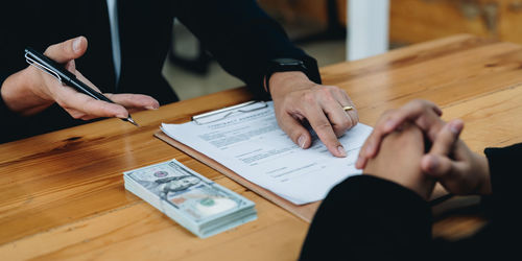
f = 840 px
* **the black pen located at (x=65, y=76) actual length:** 15.2 centimeters
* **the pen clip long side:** 5.3 centimeters
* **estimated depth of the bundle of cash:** 79.5 centimeters
